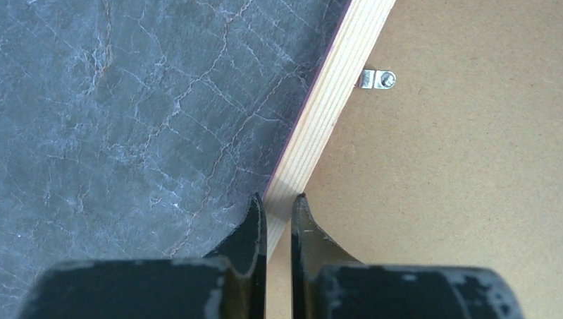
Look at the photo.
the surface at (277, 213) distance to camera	11.5 cm
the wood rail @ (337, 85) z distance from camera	12.8 cm
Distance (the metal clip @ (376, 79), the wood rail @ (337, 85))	2.1 cm
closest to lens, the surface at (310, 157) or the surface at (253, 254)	the surface at (253, 254)
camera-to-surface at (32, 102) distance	15.5 cm
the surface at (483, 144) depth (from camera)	14.2 cm
